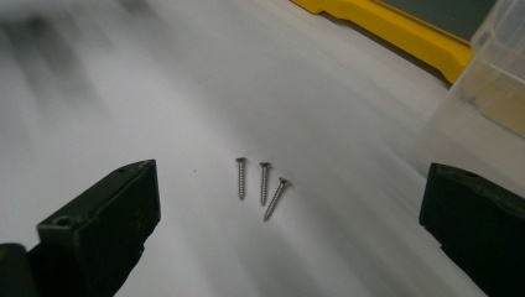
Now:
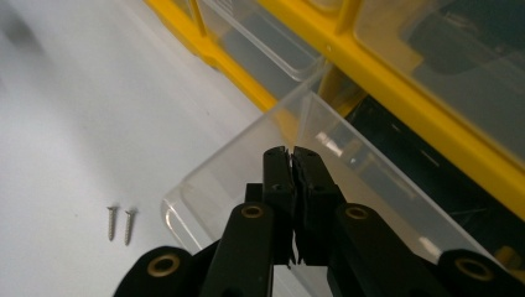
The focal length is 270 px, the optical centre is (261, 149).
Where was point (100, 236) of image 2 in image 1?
[228, 194]
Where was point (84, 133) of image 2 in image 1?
[200, 87]
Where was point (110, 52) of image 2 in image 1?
[222, 17]
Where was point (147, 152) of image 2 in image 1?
[276, 104]
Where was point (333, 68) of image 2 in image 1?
out of view
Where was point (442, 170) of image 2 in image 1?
out of view
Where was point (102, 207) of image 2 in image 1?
[227, 161]
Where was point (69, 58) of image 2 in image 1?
[180, 24]
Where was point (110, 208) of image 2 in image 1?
[240, 160]
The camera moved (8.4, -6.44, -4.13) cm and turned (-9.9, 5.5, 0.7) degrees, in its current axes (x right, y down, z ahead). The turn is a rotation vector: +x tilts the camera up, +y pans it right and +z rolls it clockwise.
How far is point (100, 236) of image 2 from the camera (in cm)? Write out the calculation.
Same point in image 1: (228, 194)
Lens distortion: small
Without the rotation = (228, 194) rotated by (9.9, -5.5, -0.7) degrees = (202, 148)
Shift in x = 202 - 100 = 102 px
Pixels from centre = 202 - 261 = -59 px
Depth = (focal length * move right - pixels from centre * move ahead) / shift = (270 * 8.4 - (-59) * (-4.13)) / 102 = (2268 - 243.67) / 102 = 2024.33 / 102 = 19.8 cm
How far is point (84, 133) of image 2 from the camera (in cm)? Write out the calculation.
Same point in image 1: (200, 87)
Lens distortion: small
Without the rotation = (200, 87) rotated by (9.9, -5.5, -0.7) degrees = (166, 34)
Shift in y = 34 - 133 = -99 px
Pixels from centre = 34 - 149 = -115 px
Depth = (focal length * move down - pixels from centre * move ahead) / shift = (270 * (-6.44) - (-115) * (-4.13)) / (-99) = (-1738.8 - 474.95) / (-99) = -2213.75 / (-99) = 22.4 cm
